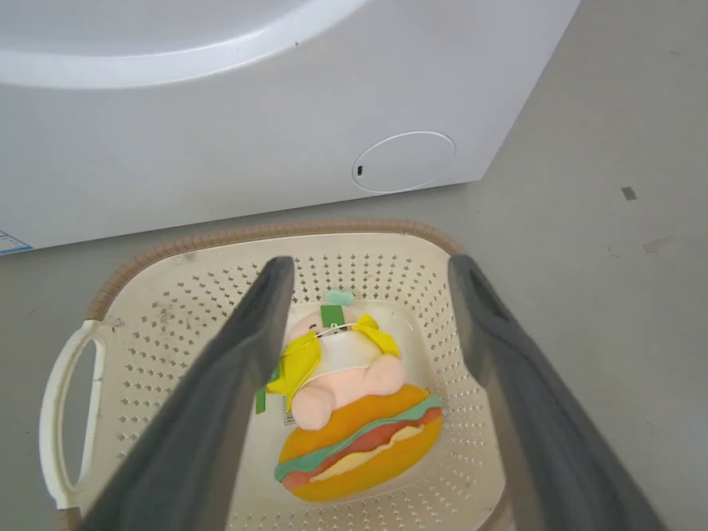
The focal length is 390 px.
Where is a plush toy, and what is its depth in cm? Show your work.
Position in the image: (341, 366)
Opposite edges: (270, 392), (388, 335)
Size in pixels = sqrt((388 - 270)^2 + (392 - 335)^2) = 131 px
Actual size: about 11.9 cm
Distance = focal length * actual size / size in pixels = 390 * 11.9 / 131 = 35.4 cm
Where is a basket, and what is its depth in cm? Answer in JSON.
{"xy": [161, 306], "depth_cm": 34.2}
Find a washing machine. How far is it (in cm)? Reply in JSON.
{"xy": [130, 99], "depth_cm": 27.3}
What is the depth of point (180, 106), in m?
0.29
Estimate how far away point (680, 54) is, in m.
0.66
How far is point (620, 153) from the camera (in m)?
0.56
